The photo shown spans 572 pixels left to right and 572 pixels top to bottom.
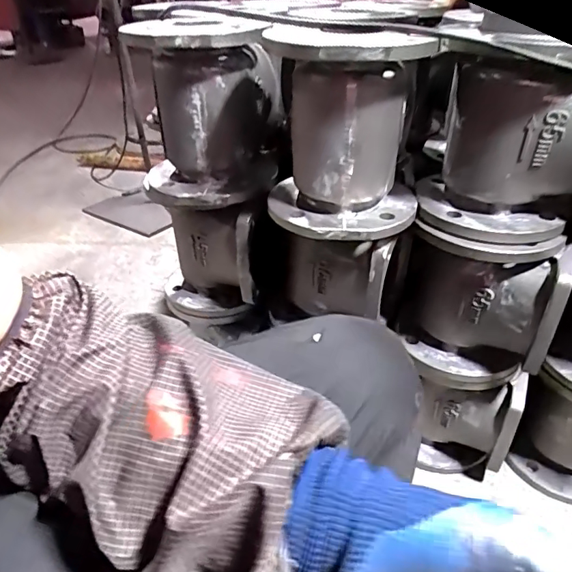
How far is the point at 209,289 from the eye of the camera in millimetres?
749

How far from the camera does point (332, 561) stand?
20.7 cm

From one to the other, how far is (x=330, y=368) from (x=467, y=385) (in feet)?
1.301

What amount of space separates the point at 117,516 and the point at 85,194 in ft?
5.230

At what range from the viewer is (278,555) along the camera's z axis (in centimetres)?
20.8

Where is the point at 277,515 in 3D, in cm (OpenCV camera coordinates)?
(-0.4, 9.5, 19.9)

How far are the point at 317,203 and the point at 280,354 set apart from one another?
0.276 metres

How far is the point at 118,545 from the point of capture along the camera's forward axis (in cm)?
23.0

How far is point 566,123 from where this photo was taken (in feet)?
1.503

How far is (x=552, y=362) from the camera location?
0.614 meters

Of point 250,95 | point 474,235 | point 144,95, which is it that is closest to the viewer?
point 474,235

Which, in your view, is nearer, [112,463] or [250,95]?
[112,463]

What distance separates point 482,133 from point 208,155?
32.1cm

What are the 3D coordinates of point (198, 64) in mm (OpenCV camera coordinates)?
(-95, -241, 520)

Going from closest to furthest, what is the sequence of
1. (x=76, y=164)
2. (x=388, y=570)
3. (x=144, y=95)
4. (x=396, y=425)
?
1. (x=388, y=570)
2. (x=396, y=425)
3. (x=144, y=95)
4. (x=76, y=164)

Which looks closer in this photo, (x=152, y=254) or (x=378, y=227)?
(x=378, y=227)

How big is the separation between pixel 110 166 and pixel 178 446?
5.537 ft

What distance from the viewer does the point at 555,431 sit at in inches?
25.81

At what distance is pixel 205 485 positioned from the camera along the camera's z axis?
219mm

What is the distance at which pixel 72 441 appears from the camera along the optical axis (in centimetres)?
24.7

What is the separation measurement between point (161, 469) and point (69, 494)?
1.86 inches

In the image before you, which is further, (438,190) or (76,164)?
(76,164)

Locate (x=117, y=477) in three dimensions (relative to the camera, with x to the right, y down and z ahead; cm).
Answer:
(-8.5, 9.6, 24.0)
